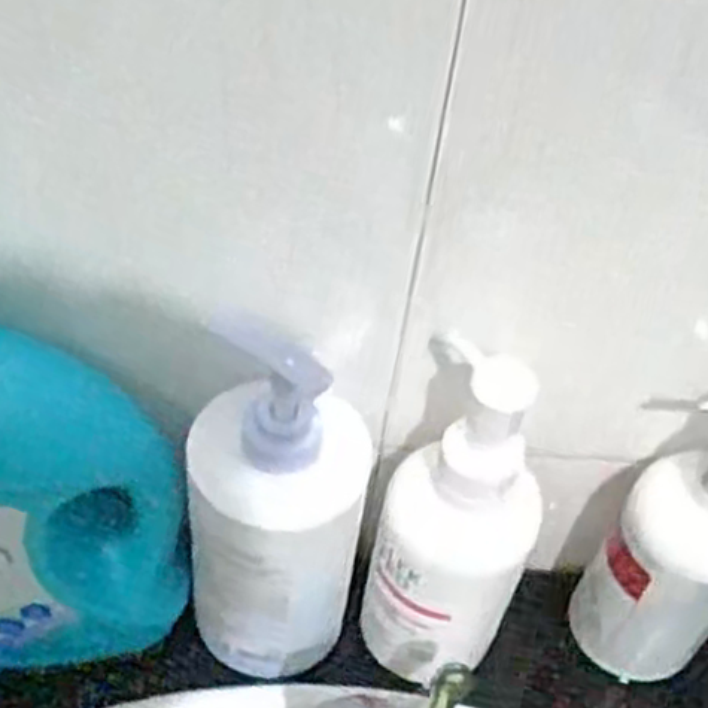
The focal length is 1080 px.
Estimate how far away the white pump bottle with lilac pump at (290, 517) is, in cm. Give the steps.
Edges: (297, 341), (236, 672)
Physical size ≈ 16.2 cm
Apparent size = √((297 − 236)² + (672 − 341)²) = 337 px
Distance from the camera = focal length × physical size / apparent size = 1080 × 16.2 / 337 = 51.9 cm
